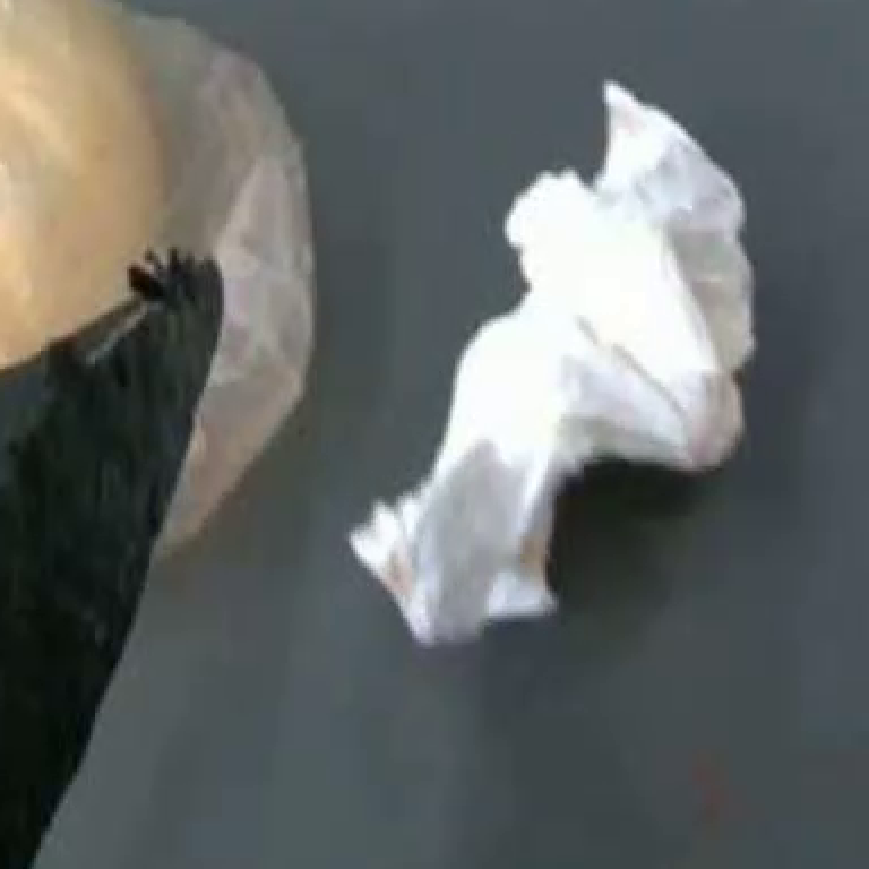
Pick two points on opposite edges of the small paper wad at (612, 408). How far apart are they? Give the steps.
Physical size ≈ 3.7 cm
Endpoints: (471, 339), (721, 462)
Size in pixels = √((721 - 471)² + (462 - 339)²) = 279 px
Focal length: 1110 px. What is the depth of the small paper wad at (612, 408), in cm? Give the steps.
Distance from the camera = focal length · physical size / size in pixels = 1110 · 3.7 / 279 = 14.7 cm
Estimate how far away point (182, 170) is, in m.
0.196
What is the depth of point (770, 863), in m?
0.138
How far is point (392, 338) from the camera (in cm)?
19.0
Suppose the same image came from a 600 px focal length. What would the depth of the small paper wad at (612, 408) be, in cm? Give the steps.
Distance from the camera = focal length · physical size / size in pixels = 600 · 3.7 / 279 = 8.0 cm
